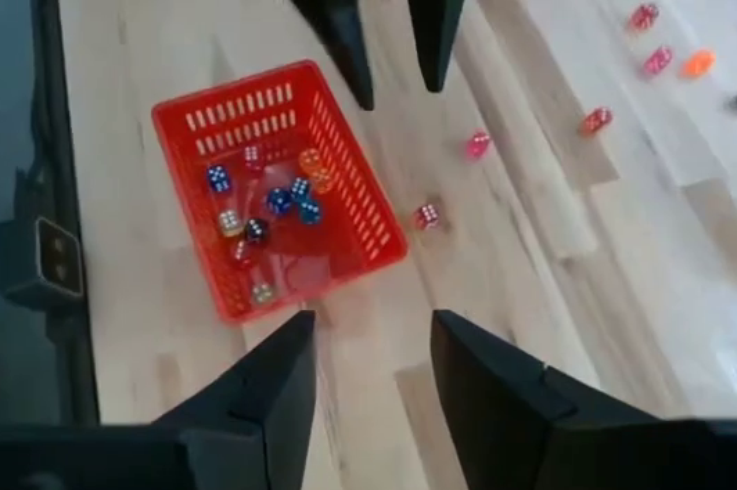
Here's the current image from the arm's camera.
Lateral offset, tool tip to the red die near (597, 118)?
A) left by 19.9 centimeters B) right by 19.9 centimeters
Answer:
B
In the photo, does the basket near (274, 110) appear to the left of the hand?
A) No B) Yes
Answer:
B
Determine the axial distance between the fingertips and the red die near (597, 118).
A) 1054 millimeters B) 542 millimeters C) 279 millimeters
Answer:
C
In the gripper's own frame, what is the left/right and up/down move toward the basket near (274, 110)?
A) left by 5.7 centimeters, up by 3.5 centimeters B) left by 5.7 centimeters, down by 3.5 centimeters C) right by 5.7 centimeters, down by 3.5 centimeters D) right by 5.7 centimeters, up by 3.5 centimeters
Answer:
A
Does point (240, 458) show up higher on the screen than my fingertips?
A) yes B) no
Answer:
B
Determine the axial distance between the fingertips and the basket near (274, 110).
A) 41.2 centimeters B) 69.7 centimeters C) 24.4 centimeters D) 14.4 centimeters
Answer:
C
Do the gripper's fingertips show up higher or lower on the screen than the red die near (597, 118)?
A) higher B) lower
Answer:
B
